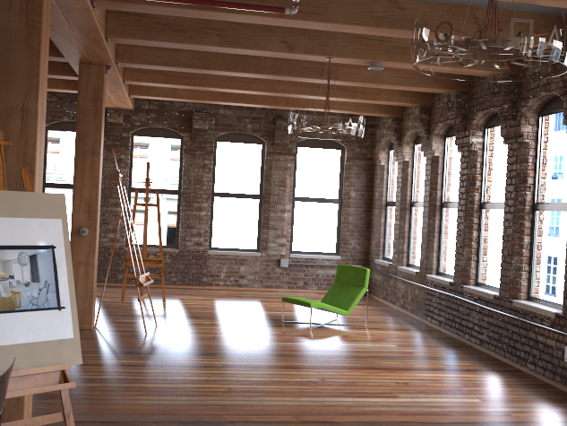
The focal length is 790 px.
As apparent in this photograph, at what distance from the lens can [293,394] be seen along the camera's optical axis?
6.61 metres

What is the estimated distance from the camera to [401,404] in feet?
21.1

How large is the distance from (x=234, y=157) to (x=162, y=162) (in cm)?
129

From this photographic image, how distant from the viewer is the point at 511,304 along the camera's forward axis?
8.47m

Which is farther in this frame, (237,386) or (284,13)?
(237,386)

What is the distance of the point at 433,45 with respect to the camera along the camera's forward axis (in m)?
3.77

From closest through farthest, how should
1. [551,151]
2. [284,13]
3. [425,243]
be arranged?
[284,13]
[551,151]
[425,243]

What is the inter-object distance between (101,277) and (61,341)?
32.8ft

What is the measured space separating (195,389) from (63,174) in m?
8.45

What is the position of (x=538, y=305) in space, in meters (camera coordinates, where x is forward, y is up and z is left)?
(7.99, -0.94, -2.61)

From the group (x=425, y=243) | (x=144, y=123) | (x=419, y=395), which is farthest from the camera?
(x=144, y=123)

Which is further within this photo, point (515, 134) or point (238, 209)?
point (238, 209)

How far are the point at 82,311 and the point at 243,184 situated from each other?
5.76 m

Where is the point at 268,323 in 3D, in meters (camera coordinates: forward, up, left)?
(10.51, -1.46, 0.20)

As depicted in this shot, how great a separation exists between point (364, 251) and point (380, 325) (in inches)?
158

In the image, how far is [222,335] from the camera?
935 centimetres

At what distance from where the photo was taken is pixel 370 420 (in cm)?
589

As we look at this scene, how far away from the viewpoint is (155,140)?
1438 centimetres

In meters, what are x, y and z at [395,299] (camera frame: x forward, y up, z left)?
(12.86, -1.42, -1.83)

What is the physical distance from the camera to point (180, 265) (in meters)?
14.3

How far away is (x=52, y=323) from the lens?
4.29m

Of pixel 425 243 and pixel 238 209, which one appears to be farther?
pixel 238 209

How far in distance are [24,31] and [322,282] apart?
33.6ft
